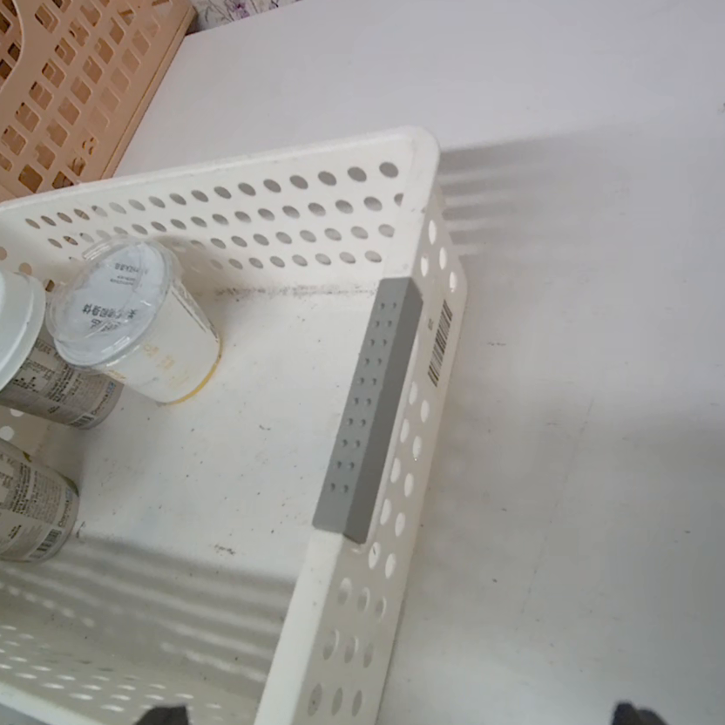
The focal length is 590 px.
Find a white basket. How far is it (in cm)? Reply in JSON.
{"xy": [227, 611], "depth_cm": 26.3}
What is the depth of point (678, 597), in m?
0.197
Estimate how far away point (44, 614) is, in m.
0.311
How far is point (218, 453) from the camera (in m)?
0.306
